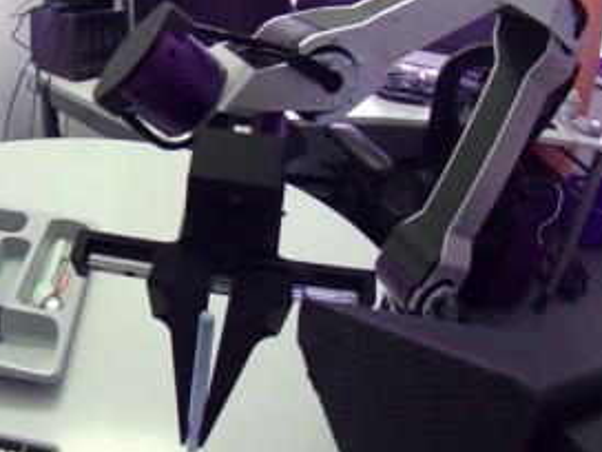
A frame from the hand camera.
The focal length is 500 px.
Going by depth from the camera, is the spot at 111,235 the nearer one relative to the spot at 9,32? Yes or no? yes
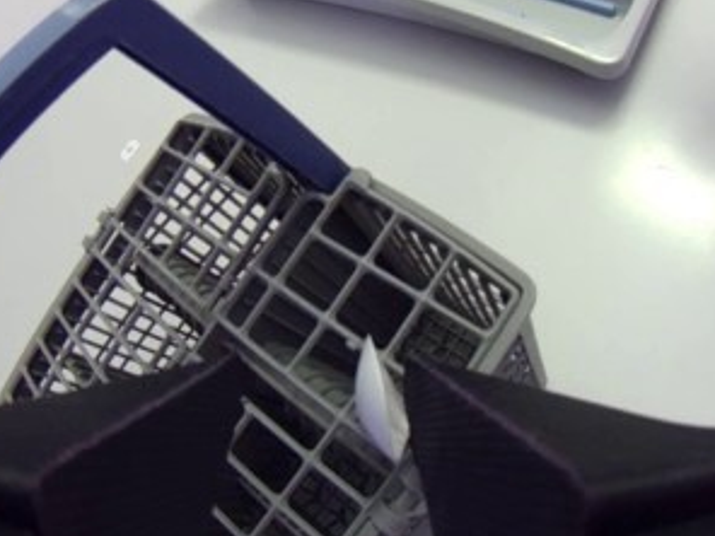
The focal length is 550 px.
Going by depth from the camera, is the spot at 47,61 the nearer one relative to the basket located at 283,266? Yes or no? yes
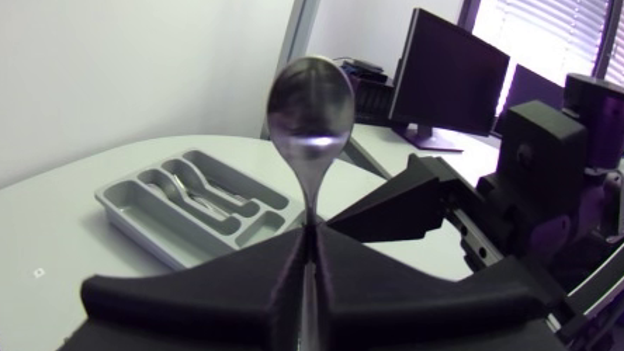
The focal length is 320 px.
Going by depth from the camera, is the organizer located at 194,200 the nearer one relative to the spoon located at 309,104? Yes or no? no
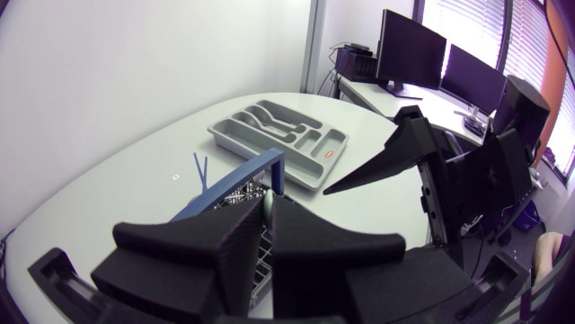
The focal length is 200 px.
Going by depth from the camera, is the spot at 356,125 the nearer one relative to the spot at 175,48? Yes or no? no
